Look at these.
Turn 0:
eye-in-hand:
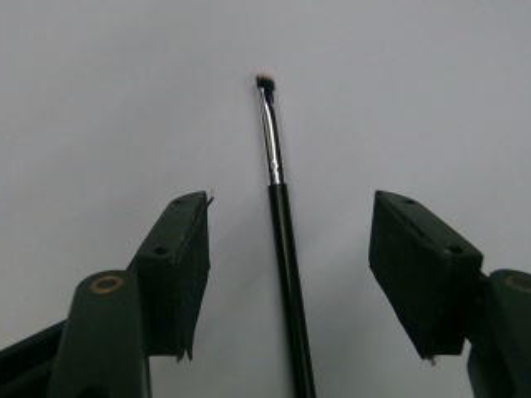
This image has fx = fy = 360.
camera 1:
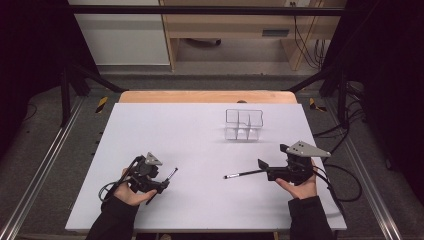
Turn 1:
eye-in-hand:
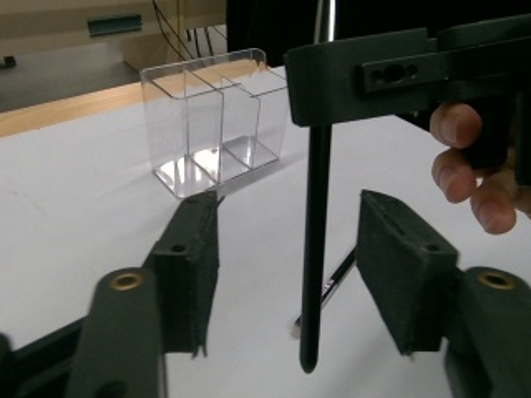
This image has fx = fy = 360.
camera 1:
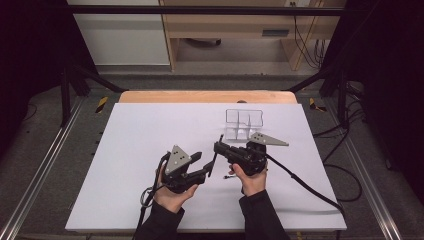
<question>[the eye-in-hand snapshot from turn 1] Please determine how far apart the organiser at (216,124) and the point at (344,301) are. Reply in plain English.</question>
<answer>Straight-line distance, the organiser at (216,124) to the point at (344,301): 17.3 cm.</answer>
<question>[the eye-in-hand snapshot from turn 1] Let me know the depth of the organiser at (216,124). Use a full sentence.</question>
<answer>The distance from the camera to the organiser at (216,124) is 30.2 cm.</answer>
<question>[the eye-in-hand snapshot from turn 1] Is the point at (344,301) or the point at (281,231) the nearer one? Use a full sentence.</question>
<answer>Looking at the point at (344,301) and the point at (281,231), what sits nearer the lens is the point at (344,301).</answer>
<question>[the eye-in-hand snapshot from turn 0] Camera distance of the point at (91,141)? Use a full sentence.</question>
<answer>The range from the camera to the point at (91,141) is 14.6 cm.</answer>
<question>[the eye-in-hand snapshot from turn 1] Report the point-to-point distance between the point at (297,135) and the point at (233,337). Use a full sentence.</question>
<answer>The point at (233,337) lies at a distance from the point at (297,135) of about 26.8 cm.</answer>
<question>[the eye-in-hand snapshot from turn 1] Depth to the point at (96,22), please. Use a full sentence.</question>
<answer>The estimated depth of the point at (96,22) from the camera is 134.0 cm.</answer>
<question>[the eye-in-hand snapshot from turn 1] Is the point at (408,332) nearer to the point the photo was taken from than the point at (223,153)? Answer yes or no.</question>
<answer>yes</answer>
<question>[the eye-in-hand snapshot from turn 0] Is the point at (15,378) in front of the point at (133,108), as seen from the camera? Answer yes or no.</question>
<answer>yes</answer>
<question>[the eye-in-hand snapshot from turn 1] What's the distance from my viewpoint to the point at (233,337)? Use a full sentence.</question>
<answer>The range from the camera to the point at (233,337) is 23.5 cm.</answer>
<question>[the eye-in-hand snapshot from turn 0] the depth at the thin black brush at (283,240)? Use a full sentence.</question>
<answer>The range from the camera to the thin black brush at (283,240) is 13.8 cm.</answer>
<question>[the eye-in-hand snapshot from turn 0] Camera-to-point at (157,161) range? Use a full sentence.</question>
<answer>Along the camera's viewing axis, the point at (157,161) is 14.5 cm out.</answer>
